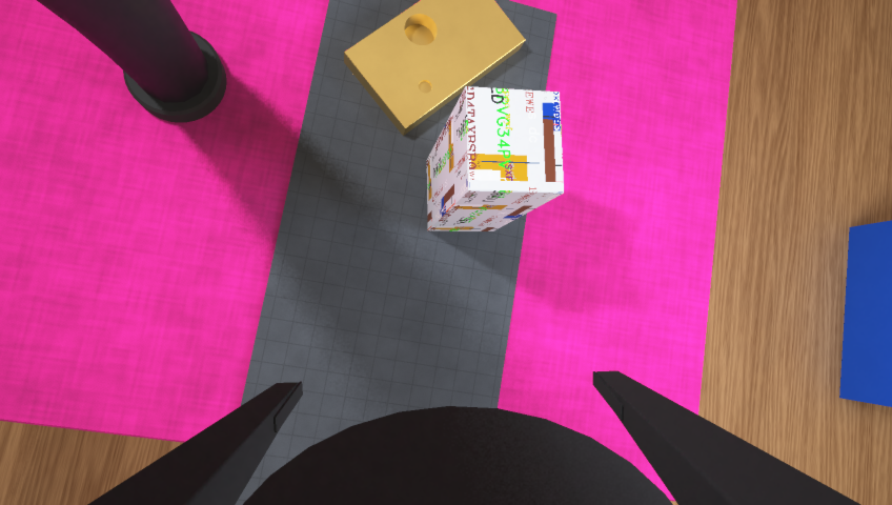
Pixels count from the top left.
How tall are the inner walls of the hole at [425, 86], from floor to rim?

~0.2 inches.

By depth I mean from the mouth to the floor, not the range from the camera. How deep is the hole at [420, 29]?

~0.8 inches.

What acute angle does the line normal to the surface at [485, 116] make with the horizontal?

~90°.

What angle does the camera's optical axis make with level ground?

~78°.

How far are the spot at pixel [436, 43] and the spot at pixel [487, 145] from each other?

~9.3 inches.

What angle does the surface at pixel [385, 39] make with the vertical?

~90°.

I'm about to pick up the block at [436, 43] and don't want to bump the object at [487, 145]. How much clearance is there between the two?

~1.4 inches.

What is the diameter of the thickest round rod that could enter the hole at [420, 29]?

~1.4 inches.

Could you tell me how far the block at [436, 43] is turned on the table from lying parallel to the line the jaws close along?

~38°.

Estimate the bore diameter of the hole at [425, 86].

~0.6 inches.

